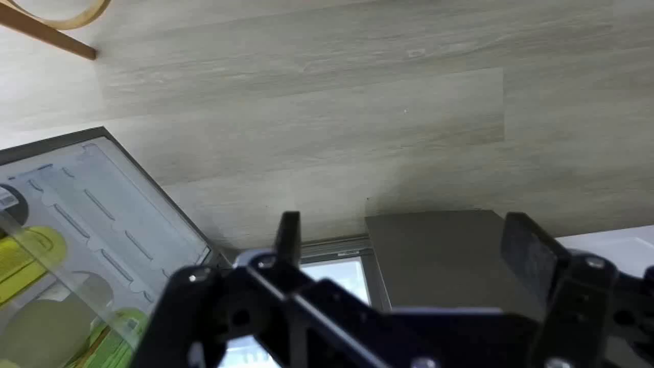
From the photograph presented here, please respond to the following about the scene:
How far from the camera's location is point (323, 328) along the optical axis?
0.279 ft

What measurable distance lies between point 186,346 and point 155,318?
0.015 m

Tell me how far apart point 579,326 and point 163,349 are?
92mm

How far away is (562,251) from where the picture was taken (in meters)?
0.128

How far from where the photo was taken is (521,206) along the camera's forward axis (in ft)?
3.664

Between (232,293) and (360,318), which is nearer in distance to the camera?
(360,318)

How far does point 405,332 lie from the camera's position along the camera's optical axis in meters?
0.079

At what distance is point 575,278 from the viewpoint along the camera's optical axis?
0.105m

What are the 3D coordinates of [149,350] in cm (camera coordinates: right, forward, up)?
(-3.9, 8.2, -3.6)

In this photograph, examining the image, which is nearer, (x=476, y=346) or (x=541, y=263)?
(x=476, y=346)

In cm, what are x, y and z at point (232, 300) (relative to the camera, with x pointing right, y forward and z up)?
(-2.9, 11.1, -3.4)

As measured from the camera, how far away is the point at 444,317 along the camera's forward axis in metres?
0.097

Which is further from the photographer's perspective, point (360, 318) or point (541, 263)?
point (541, 263)

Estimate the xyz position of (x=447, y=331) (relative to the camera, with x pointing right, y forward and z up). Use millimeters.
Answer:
(28, 91, -35)

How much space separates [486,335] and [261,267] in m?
0.064

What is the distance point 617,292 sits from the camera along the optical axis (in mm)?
109

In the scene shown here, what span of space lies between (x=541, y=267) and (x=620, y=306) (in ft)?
0.082

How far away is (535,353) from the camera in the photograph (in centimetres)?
7.3

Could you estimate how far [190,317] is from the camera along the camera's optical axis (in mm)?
91

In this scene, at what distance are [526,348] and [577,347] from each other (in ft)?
0.038

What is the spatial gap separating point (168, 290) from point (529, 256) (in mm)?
124
